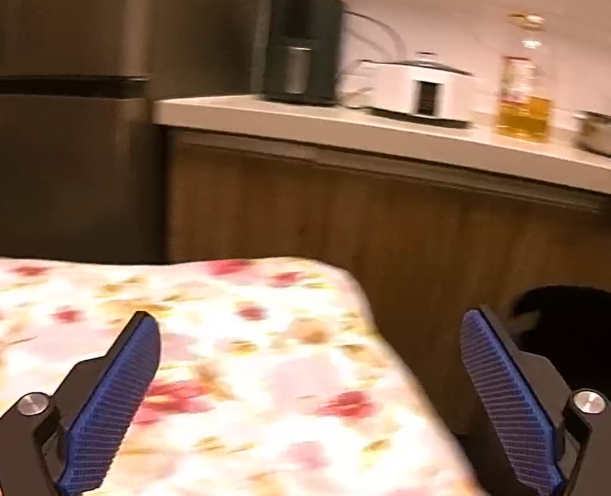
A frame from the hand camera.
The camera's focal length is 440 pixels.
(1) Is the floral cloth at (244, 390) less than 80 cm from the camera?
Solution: yes
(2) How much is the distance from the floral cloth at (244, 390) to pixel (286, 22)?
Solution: roughly 98 cm
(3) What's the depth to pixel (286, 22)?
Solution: roughly 102 cm
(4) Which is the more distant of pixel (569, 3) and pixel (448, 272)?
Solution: pixel (569, 3)
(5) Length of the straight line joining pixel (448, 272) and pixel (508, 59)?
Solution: roughly 60 cm
